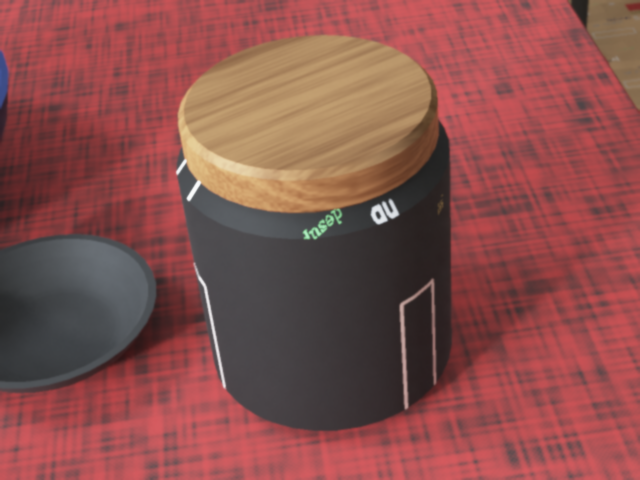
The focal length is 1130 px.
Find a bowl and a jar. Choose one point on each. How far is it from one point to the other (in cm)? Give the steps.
Bowl: pixel (68, 309), depth: about 43.2 cm
Jar: pixel (320, 228), depth: about 32.0 cm
Offset across the image: about 10.0 cm
Depth offset = 43.2 - 32.0 = 11.2 cm
Distance = sqrt(offset across the image^2 + depth offset^2) = sqrt(10.0^2 + 11.2^2) = 15.0 cm
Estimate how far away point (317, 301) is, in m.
0.335
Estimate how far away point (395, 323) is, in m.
0.350
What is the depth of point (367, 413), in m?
0.369
